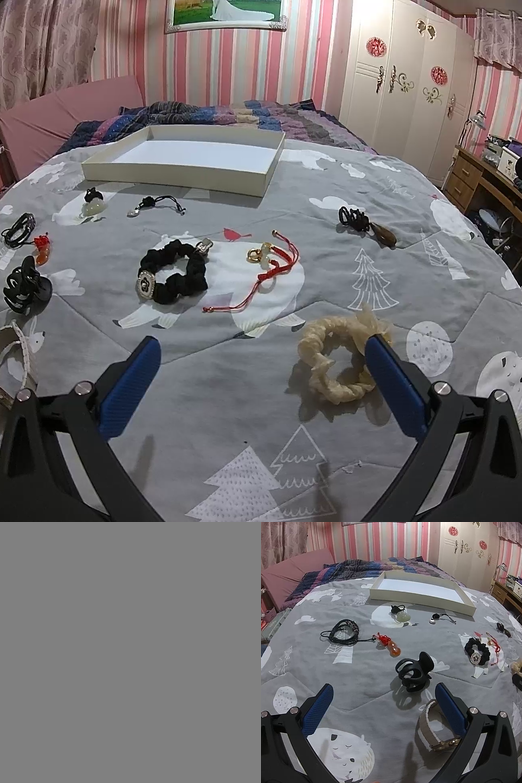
### Given 200 mm, is the white tray at (423, 599) nearer the camera than that? (yes/no)
No.

### Between the pale gourd pendant at (402, 616) and the orange gourd charm at (393, 648), what's the distance in millimeters? Use a full sentence.
A straight line from the pale gourd pendant at (402, 616) to the orange gourd charm at (393, 648) would be 101 mm long.

### Between the white tray at (423, 599) and the beige-strap watch at (435, 727), what's the distance in millimeters? Use a full sentence.
Taking depth into account, the white tray at (423, 599) and the beige-strap watch at (435, 727) are 309 mm apart.

### Give me the range from the camera to the pale gourd pendant at (402, 616). Use millimeters. Use a full sentence.
From the viewpoint of this photo, the pale gourd pendant at (402, 616) is 283 mm away.

### Distance of the orange gourd charm at (393, 648) from the lens in millimeters? Use a full sentence.
The photo places the orange gourd charm at (393, 648) at a depth of 222 mm.

### Does the point at (406, 653) lie farther from the camera than the beige-strap watch at (435, 727)? (yes/no)
Yes.

